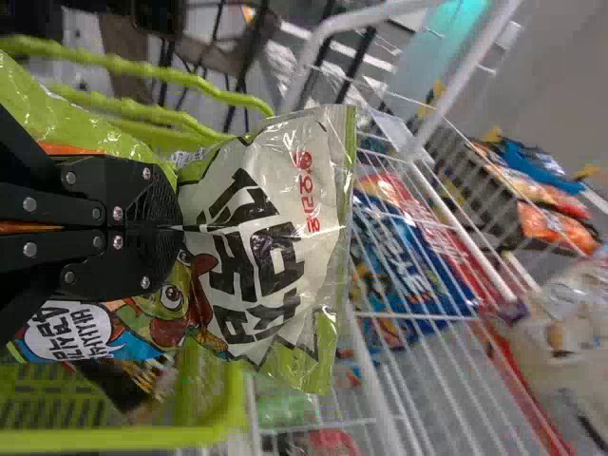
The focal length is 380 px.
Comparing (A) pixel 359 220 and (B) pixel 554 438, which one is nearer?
(B) pixel 554 438

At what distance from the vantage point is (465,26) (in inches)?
80.50

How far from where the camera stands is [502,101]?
1868mm

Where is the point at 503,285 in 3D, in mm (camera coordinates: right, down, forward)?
(251, 77, 479)

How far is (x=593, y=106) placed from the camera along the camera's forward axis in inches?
74.28

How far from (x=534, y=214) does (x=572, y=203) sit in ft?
1.390

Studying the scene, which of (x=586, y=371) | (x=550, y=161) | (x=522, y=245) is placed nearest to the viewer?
(x=586, y=371)

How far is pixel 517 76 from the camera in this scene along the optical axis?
1799mm

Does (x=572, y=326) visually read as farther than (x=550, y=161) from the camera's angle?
No

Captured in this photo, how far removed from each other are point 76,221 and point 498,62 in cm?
210.0

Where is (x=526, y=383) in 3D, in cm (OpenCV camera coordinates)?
(20.2, 14.6, 34.3)

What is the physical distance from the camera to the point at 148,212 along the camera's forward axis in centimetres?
14.4

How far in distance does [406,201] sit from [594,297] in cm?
30.4

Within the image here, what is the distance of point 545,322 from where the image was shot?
0.325 m

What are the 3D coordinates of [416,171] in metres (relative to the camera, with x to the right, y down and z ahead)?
(0.187, -0.094, 0.648)

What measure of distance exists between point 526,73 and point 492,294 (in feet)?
5.734

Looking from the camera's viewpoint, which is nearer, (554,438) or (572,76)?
(554,438)

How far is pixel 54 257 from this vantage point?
99mm

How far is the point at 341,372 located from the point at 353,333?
0.278m

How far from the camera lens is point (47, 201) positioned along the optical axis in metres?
0.096

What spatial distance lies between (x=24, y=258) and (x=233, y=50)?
2.288 metres

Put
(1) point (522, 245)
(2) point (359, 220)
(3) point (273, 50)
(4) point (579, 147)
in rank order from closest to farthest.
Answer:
(2) point (359, 220) < (1) point (522, 245) < (4) point (579, 147) < (3) point (273, 50)

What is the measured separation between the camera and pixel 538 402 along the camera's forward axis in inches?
13.04
